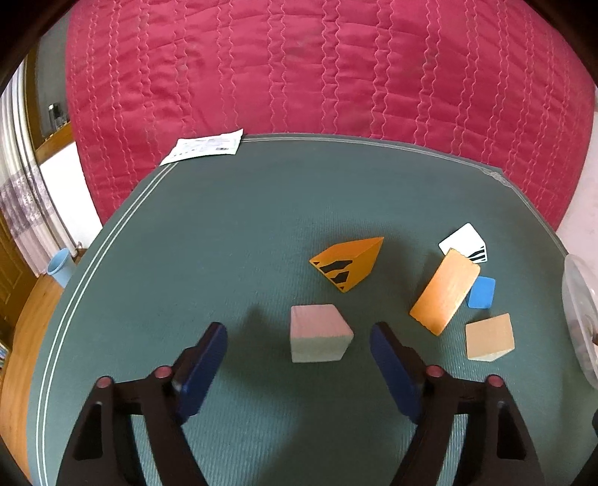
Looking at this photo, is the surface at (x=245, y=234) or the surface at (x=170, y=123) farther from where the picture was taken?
The surface at (x=170, y=123).
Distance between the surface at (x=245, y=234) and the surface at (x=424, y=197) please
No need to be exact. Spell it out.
Nine inches.
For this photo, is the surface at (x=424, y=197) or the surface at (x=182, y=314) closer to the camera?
The surface at (x=182, y=314).
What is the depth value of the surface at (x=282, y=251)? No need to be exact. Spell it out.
Eight inches.
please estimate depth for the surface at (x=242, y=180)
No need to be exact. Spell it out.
Eleven inches.
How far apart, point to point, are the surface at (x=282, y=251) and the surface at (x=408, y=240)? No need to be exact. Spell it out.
Five inches.
